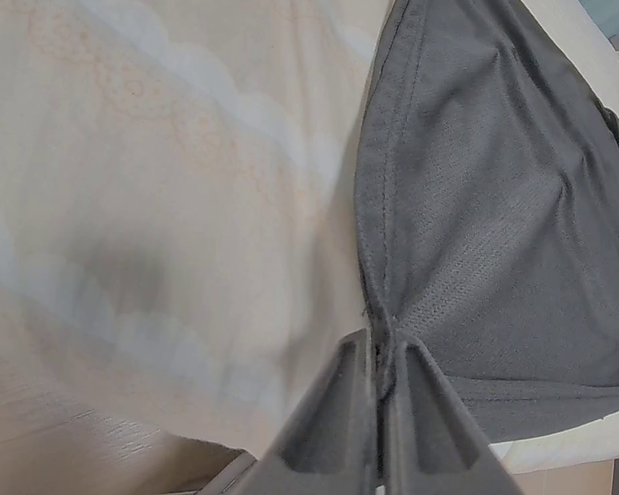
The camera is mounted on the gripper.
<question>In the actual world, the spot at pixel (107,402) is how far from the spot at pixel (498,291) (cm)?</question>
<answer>16.0 centimetres</answer>
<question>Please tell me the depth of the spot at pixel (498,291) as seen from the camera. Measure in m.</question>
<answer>0.152 metres</answer>
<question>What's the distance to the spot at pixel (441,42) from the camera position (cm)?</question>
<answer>16.7 centimetres</answer>
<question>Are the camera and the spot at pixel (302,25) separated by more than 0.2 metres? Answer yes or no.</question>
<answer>no</answer>
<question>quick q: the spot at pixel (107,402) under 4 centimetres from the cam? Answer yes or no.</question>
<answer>no</answer>
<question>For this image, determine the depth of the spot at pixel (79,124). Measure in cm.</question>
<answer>8.5 centimetres</answer>
